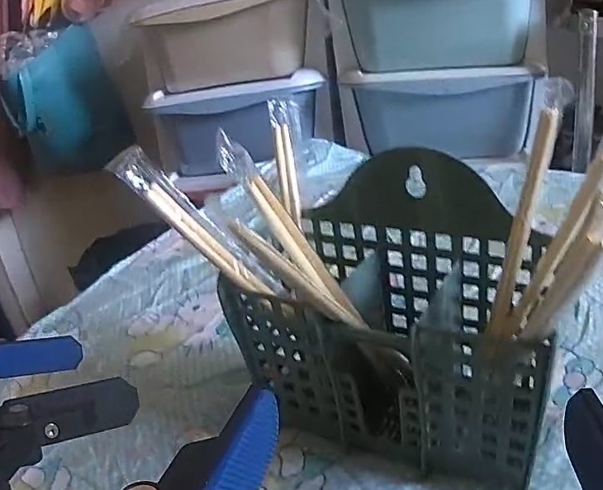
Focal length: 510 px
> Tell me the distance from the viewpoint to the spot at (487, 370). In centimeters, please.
Around 20.6 centimeters
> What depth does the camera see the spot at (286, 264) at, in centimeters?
Around 21.8 centimeters
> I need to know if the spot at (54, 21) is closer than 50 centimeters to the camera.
No
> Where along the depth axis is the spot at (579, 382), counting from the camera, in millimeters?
Around 291 millimeters
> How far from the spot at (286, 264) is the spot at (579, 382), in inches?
Around 8.6 inches
